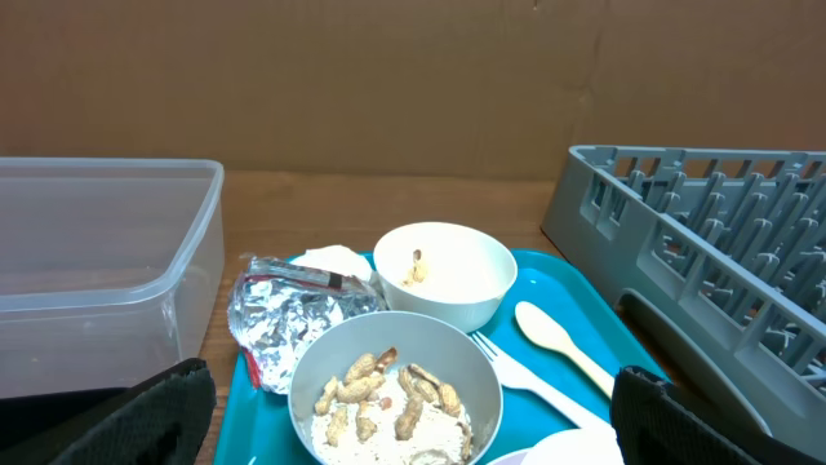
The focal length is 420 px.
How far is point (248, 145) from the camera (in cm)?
58.1
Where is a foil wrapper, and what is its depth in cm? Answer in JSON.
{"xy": [291, 301], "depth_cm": 29.0}
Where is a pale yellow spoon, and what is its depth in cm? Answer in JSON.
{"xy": [540, 328], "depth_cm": 34.0}
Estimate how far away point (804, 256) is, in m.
0.464
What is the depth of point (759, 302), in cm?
27.1
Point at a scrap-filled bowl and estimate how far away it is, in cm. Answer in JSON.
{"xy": [431, 344], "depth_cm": 28.5}
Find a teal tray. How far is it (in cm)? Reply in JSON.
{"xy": [260, 438], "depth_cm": 25.0}
